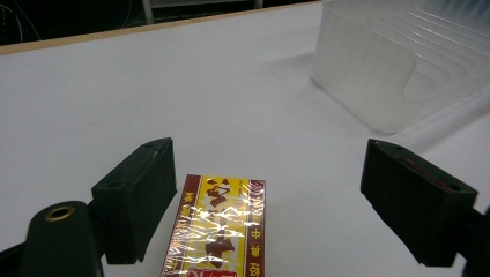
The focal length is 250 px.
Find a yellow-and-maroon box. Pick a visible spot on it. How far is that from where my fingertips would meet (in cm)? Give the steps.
Where the fingertips would meet: at (267, 152), depth ≈ 11.2 cm
Yellow-and-maroon box: at (216, 245), depth ≈ 14.8 cm
Ahead = object depth − fingertip depth = 14.8 − 11.2 = 3.6 cm
Right of the fingertips ≈ -2.7 cm
Down from the fingertips ≈ 5.7 cm
Distance = √(ahead² + right² + down²) = √(3.6² + (-2.7)² + 5.7²) = 7.3 cm
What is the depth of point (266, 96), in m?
0.292
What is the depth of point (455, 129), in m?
0.275
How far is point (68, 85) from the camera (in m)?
0.282
